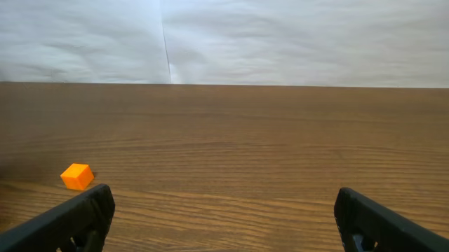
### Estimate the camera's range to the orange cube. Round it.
Maybe 31 cm.

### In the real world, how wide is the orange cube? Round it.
roughly 4 cm

